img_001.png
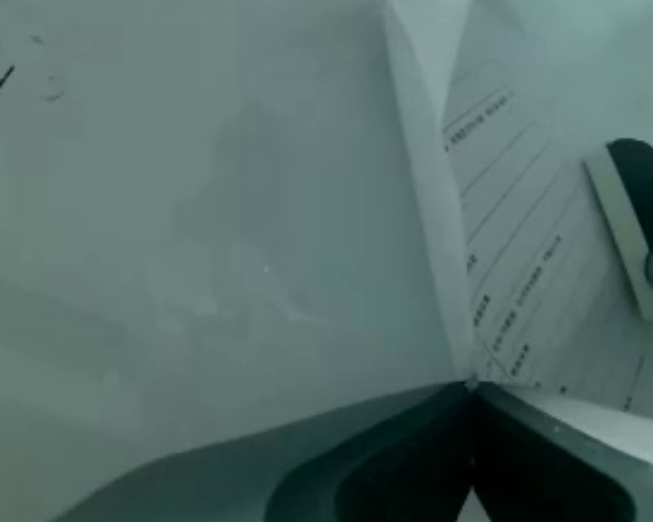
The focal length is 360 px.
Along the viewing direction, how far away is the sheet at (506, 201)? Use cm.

15.1

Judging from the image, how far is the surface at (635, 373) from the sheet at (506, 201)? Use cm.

12.7

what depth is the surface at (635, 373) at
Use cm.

14.9

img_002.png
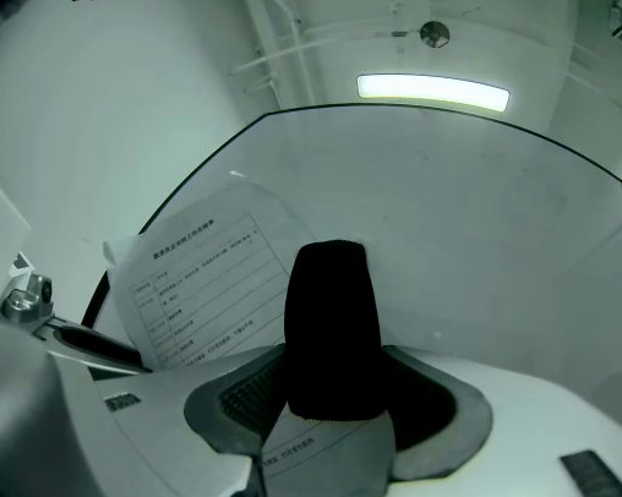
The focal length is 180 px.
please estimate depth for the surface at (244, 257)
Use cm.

18.7

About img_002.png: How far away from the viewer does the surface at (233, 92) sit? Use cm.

155.2

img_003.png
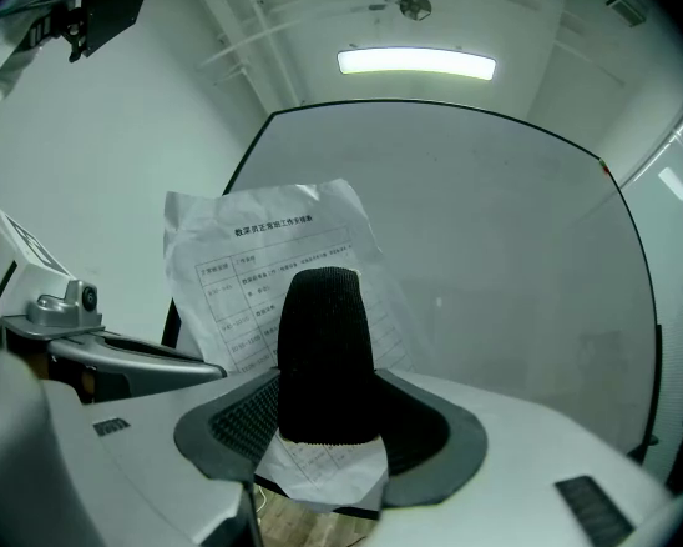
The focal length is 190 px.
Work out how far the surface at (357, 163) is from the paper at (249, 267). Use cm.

32.6

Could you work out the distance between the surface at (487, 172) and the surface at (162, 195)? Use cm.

177.3

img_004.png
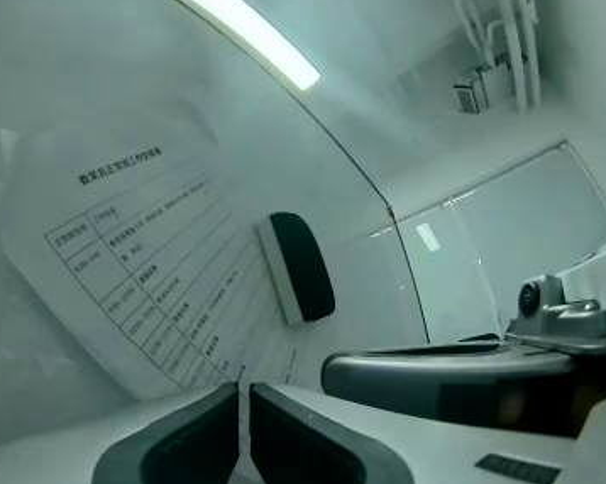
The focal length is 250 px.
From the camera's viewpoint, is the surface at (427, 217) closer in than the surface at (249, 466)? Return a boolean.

false

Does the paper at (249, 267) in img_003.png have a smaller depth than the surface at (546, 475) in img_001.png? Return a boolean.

false

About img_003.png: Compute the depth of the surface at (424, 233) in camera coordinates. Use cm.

28.1

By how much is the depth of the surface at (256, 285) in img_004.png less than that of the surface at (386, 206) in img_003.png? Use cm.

7.9

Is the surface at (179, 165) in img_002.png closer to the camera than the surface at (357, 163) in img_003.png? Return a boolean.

false

